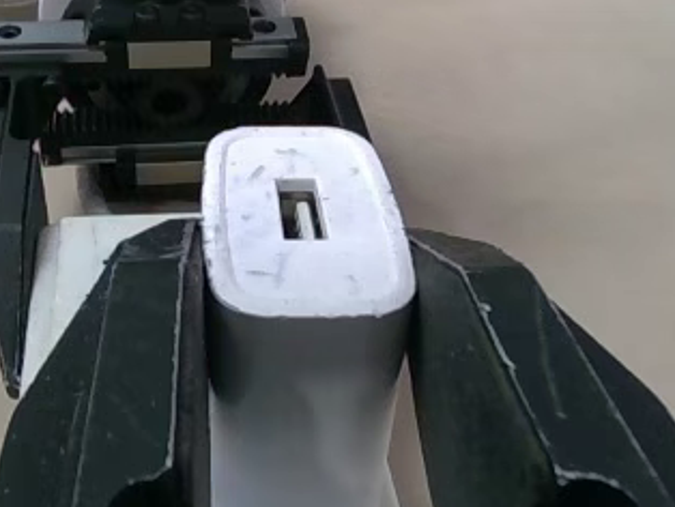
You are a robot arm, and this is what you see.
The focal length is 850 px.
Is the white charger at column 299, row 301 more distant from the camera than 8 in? No
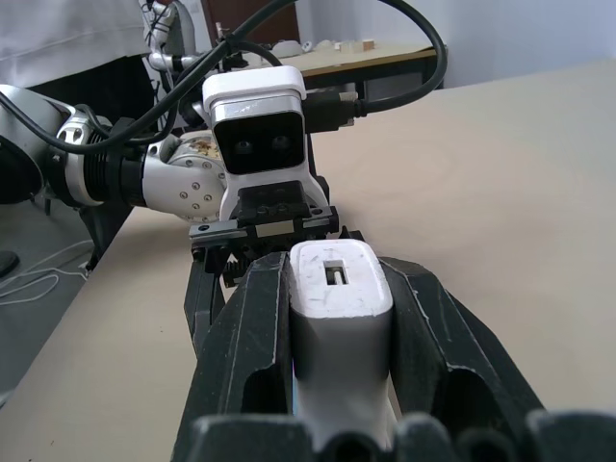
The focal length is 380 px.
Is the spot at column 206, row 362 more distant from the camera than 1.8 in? Yes
